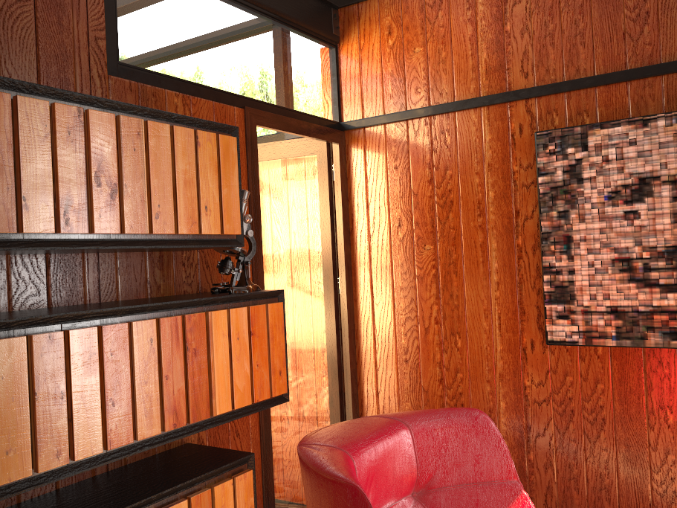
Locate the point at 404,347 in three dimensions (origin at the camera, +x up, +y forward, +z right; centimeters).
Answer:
(-44, 310, 31)

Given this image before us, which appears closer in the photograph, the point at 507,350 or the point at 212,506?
the point at 212,506

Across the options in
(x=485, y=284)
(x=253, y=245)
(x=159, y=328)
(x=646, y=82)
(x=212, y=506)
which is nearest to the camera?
(x=159, y=328)

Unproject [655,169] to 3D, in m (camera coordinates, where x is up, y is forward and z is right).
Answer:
(0.31, 2.45, 1.17)

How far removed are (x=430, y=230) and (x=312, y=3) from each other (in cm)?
119

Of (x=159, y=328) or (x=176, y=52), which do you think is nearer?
(x=159, y=328)

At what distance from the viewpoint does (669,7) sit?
2.47 meters

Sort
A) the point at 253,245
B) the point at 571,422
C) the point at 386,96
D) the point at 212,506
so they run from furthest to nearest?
the point at 386,96 → the point at 571,422 → the point at 253,245 → the point at 212,506

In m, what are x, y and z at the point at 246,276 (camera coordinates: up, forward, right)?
(-0.08, 2.26, -0.32)

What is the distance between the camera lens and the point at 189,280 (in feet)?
7.64

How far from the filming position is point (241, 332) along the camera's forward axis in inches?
81.7

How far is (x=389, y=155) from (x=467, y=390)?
114 centimetres

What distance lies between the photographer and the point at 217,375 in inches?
77.7

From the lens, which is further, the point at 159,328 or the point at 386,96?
the point at 386,96

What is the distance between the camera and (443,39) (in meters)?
2.96

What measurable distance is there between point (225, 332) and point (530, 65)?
171 cm

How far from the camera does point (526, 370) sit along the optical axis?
2787 mm

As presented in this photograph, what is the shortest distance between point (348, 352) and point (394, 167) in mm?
911

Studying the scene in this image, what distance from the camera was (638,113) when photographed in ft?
8.32

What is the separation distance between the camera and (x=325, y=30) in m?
3.15

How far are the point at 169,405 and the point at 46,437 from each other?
1.22 feet

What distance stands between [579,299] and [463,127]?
0.89 m

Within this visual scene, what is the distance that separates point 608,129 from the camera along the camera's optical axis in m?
2.53
